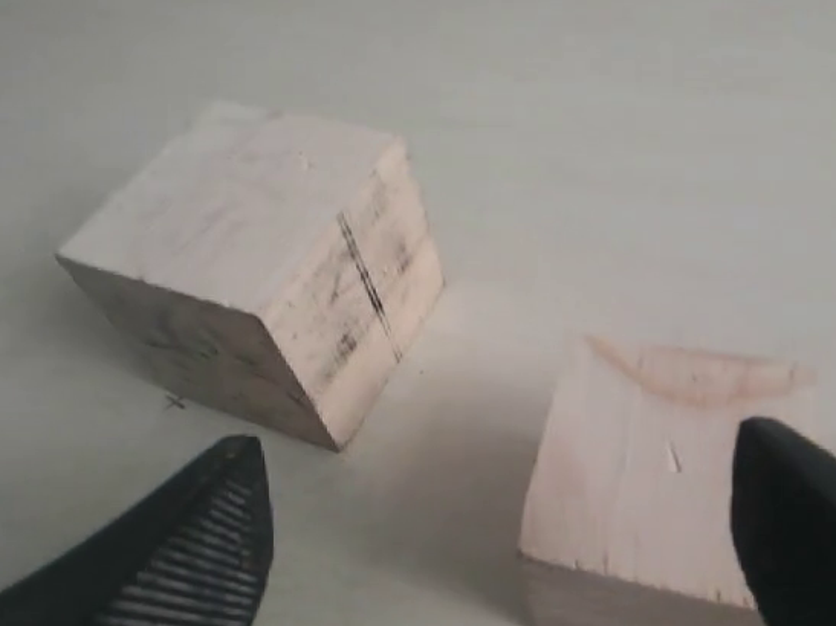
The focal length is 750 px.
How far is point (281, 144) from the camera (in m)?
0.247
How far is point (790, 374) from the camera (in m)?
0.181
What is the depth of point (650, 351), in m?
0.190
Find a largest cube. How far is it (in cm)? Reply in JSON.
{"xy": [262, 274], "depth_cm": 20.7}
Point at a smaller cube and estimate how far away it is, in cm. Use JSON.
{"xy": [657, 471], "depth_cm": 16.8}
